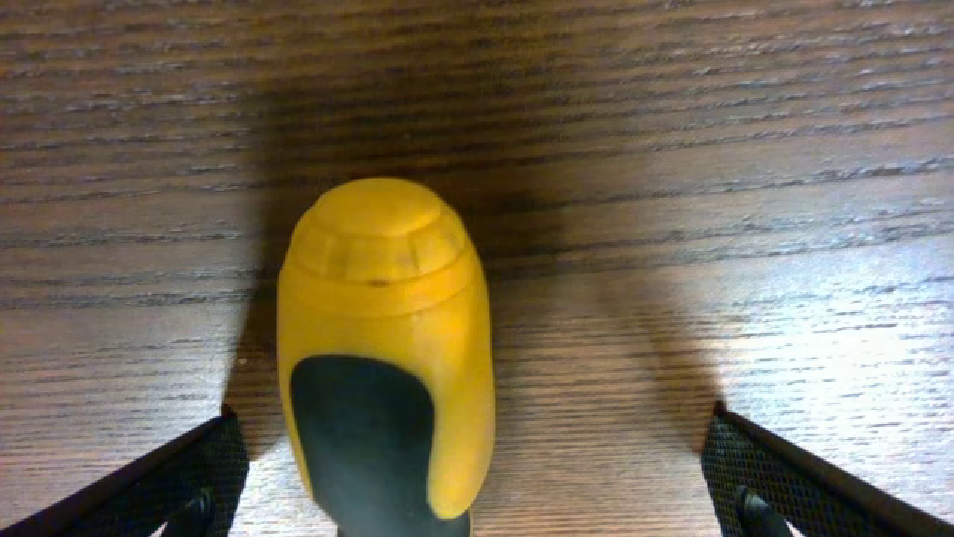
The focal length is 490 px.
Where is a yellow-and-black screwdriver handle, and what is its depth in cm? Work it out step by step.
Pixel: (385, 372)
Opposite edges: (279, 358), (489, 358)
Apparent span = 489 - 279 = 210 px
Real span ≈ 2.5 cm
Depth = focal length · real span / apparent span = 490 · 2.5 / 210 = 5.8 cm
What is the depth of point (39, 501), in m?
0.104
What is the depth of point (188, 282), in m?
0.083
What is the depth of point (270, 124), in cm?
7.2
